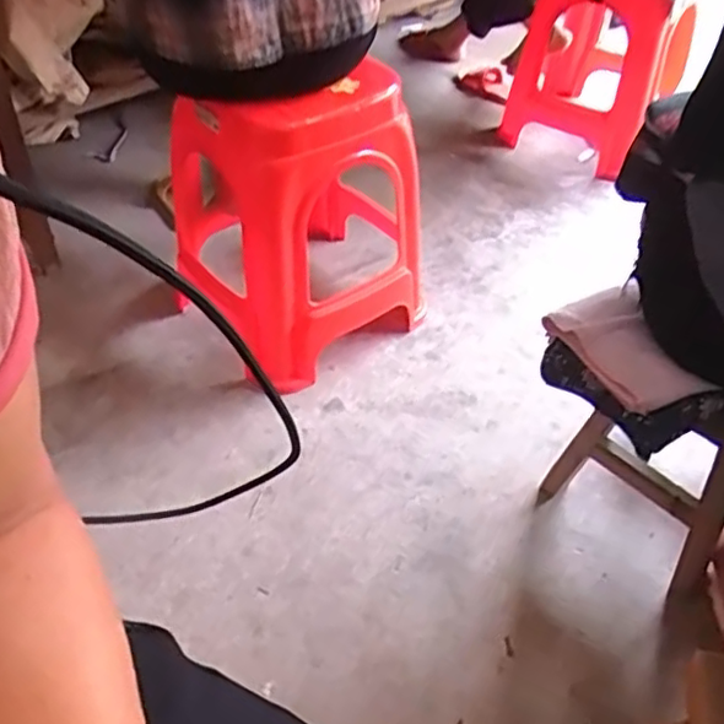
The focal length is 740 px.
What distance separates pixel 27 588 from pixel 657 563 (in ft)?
3.306

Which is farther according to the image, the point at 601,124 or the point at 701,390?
the point at 601,124

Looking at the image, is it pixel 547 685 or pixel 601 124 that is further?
pixel 601 124

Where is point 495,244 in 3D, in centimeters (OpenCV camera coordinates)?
(30.9, -27.2, 170.9)

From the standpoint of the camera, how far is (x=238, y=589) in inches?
41.70

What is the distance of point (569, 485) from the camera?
119.3 cm

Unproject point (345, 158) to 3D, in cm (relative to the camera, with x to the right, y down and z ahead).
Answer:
(-2.7, -33.1, 119.9)

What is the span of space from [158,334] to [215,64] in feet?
2.178

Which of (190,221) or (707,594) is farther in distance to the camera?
(190,221)

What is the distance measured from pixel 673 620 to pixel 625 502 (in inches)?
7.54

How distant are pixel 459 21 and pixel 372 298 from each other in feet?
5.829

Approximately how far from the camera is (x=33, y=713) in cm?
28.1

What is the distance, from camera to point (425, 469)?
1243 mm

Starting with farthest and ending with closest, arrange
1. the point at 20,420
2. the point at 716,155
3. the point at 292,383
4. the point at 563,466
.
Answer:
1. the point at 292,383
2. the point at 563,466
3. the point at 716,155
4. the point at 20,420

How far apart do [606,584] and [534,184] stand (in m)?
1.332

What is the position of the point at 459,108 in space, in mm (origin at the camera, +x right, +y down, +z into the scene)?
(316, -820, 2383)

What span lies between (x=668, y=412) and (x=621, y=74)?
1602 mm

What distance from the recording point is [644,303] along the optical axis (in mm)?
913

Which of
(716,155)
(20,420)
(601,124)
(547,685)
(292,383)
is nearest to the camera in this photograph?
(20,420)

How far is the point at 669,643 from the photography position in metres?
1.015

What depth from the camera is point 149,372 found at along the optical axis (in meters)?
1.443

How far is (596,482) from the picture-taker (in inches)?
46.42

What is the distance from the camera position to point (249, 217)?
1217 millimetres
